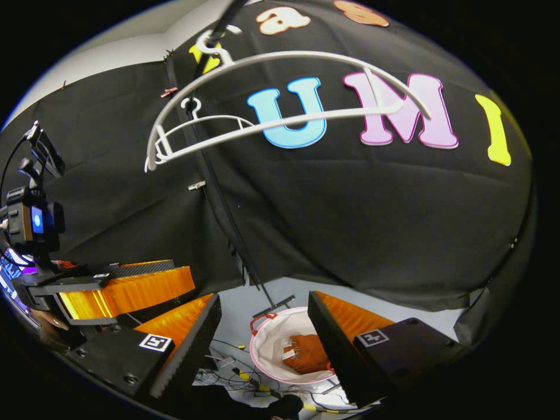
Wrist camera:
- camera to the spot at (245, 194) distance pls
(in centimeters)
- 92.2 centimeters.
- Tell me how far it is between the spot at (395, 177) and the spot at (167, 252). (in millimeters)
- 1105 millimeters.
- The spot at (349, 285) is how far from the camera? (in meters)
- 1.036 meters.
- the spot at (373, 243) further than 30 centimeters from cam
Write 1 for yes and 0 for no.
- 1
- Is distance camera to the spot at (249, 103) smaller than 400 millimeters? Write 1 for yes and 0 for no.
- 0
